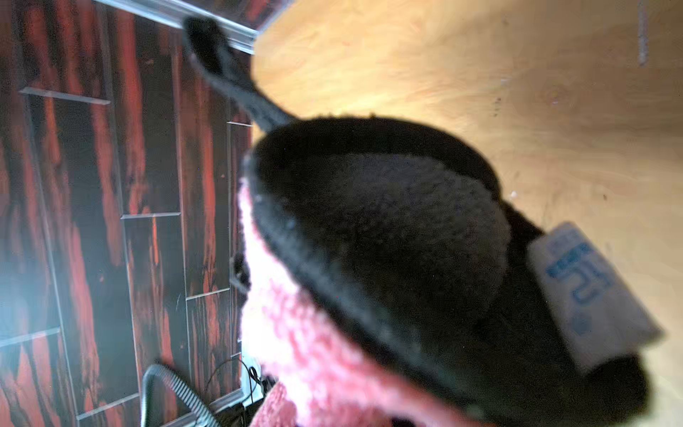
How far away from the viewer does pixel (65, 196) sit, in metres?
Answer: The depth is 0.488 m.
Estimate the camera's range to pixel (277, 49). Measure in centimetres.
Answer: Roughly 46.3 cm.
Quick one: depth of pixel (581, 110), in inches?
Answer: Roughly 5.3 in from the viewpoint.
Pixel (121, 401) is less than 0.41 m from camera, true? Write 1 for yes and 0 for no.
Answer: 0
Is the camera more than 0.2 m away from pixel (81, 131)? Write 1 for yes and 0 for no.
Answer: 1
